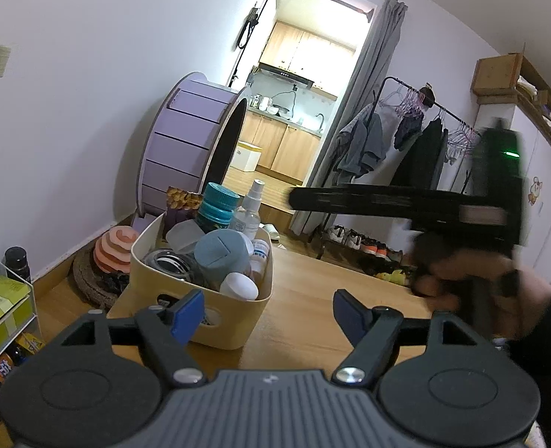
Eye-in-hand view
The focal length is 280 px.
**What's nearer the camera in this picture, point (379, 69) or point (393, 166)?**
point (379, 69)

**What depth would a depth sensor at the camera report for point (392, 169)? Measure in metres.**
~2.09 meters

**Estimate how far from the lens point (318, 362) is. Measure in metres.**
~0.28 meters

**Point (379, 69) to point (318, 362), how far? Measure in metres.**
~2.17 meters

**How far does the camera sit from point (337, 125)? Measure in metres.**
~1.95 meters

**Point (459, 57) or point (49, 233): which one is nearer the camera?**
point (49, 233)

